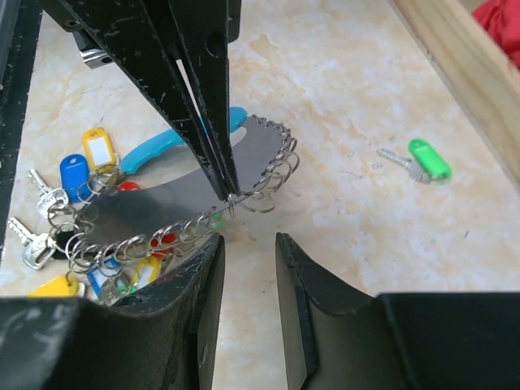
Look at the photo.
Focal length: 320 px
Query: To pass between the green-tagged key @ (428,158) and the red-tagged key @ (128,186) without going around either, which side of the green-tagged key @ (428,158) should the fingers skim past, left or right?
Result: Left
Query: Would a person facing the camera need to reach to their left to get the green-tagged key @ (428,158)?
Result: Yes
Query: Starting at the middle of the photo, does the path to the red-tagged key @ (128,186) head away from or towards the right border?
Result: Away from
